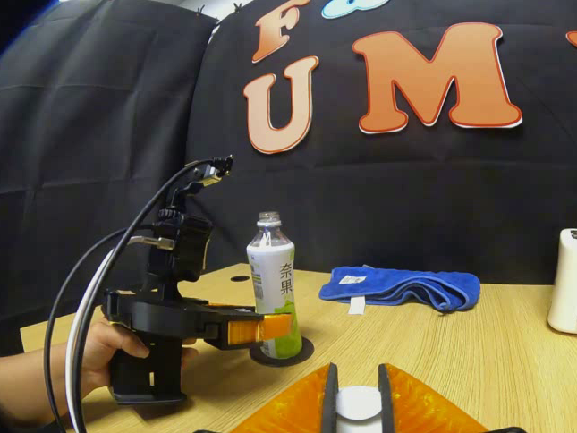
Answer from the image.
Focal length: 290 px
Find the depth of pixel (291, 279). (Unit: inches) ~13.6 inches.
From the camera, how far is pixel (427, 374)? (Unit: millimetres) ~243 millimetres.
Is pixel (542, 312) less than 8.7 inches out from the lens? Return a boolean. False
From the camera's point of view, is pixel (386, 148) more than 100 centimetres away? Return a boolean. False
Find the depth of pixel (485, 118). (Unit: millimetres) ~404 millimetres.
